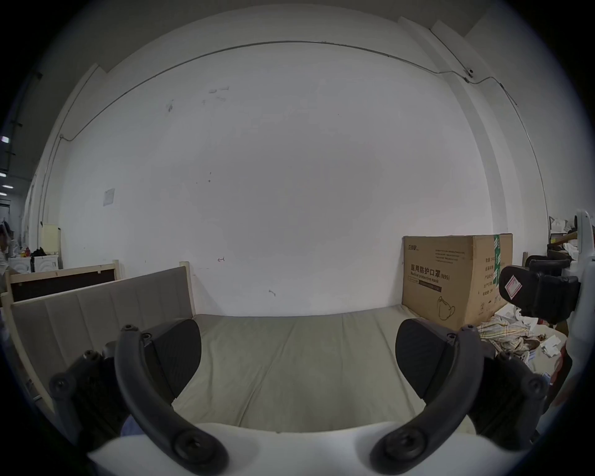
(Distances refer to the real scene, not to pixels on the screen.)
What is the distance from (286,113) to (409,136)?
3.321ft

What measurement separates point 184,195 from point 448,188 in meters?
2.120

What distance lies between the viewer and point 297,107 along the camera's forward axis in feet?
3.602

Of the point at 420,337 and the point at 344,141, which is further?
the point at 344,141

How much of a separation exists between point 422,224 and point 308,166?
3.110ft

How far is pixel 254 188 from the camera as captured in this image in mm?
1093

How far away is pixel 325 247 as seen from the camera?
43.44 inches

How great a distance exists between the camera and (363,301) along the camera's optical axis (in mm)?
1108

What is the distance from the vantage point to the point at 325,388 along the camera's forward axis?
1.439ft

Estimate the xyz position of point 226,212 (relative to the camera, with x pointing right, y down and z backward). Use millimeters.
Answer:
(-471, -172, -1089)

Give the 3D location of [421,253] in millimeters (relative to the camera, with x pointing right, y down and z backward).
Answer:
(761, 91, -912)

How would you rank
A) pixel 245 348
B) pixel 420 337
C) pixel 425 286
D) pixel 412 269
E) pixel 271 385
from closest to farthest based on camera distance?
pixel 420 337, pixel 271 385, pixel 245 348, pixel 425 286, pixel 412 269

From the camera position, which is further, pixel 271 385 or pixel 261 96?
pixel 261 96

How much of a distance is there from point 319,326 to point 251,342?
0.389 metres

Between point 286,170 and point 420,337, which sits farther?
point 286,170

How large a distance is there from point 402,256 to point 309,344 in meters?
0.879

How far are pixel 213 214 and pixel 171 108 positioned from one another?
1.250 meters

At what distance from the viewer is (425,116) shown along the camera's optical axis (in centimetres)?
109.7

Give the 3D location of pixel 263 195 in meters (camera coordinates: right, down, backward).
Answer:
(-0.217, -0.282, -1.095)

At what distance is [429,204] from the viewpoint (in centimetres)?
111.8

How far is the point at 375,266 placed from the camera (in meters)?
1.112

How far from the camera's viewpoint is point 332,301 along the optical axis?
1.102m

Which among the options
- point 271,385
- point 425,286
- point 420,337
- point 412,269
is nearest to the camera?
point 420,337
